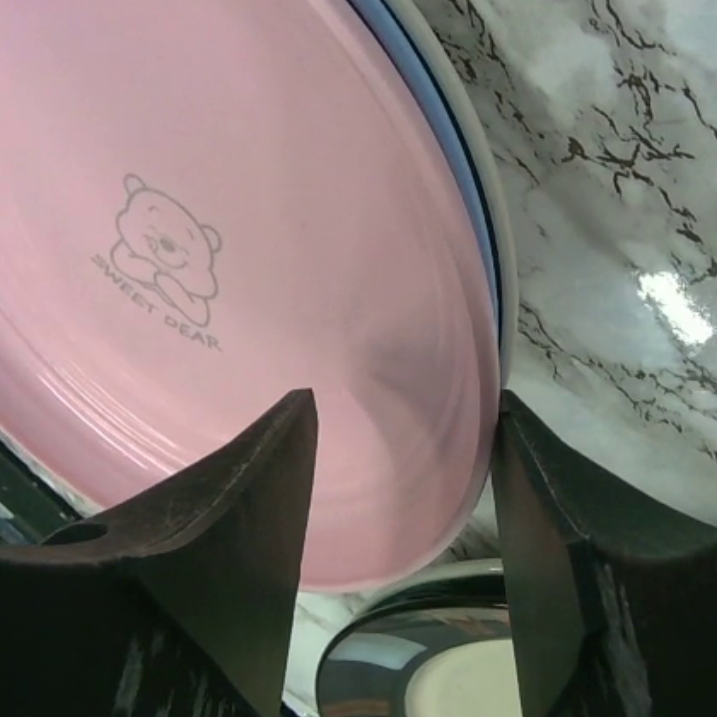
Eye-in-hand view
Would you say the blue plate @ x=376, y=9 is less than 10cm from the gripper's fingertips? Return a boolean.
true

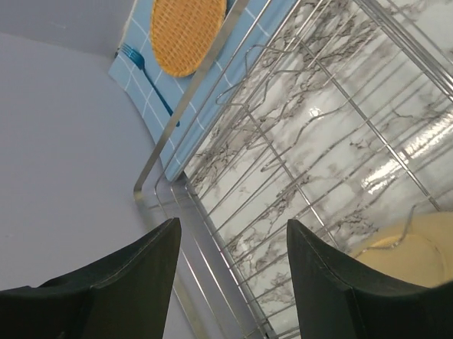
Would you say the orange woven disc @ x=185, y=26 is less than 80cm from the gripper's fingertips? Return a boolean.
true

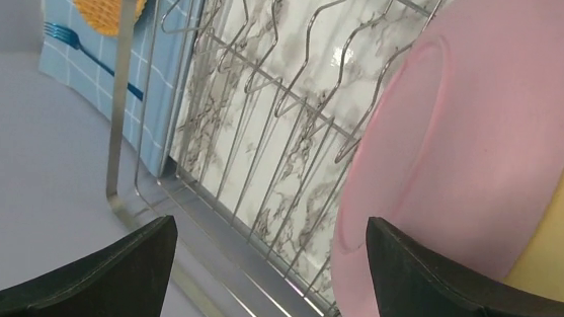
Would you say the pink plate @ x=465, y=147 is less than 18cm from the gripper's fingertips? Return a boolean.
true

